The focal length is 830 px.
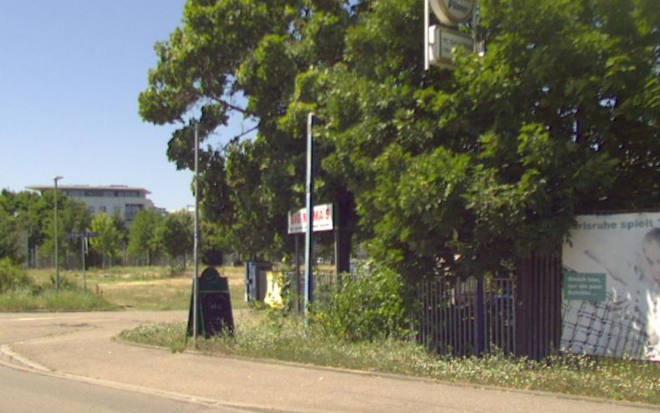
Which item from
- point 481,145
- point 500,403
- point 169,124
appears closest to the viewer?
point 500,403

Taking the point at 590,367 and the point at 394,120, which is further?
the point at 394,120

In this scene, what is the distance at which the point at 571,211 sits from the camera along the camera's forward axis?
10.2m

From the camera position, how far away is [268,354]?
12.6 m

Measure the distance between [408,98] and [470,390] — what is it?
418 cm

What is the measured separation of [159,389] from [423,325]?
457 cm

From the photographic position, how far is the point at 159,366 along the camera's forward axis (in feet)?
41.7

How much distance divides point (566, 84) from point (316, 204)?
26.4 ft

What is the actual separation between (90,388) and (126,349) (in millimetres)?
3574

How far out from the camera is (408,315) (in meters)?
13.5

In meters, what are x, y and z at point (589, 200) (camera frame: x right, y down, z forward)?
(3.06, -0.06, 10.21)

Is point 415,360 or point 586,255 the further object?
point 415,360

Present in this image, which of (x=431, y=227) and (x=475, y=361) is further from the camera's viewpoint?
(x=475, y=361)

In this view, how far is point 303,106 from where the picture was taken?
16.8 m

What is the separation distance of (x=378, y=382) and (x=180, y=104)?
12823 mm

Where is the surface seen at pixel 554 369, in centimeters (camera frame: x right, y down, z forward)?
(282, 201, 1067)

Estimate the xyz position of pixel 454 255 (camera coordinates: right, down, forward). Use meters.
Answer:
(1.75, 0.68, 11.98)

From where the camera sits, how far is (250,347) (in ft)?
41.6

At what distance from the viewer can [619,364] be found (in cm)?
998

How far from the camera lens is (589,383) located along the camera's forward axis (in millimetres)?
9659

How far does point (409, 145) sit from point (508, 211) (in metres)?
1.86

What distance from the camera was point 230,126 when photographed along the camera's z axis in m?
21.8

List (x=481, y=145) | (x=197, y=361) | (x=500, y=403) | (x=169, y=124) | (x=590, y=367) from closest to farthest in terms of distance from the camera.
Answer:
(x=500, y=403), (x=590, y=367), (x=481, y=145), (x=197, y=361), (x=169, y=124)
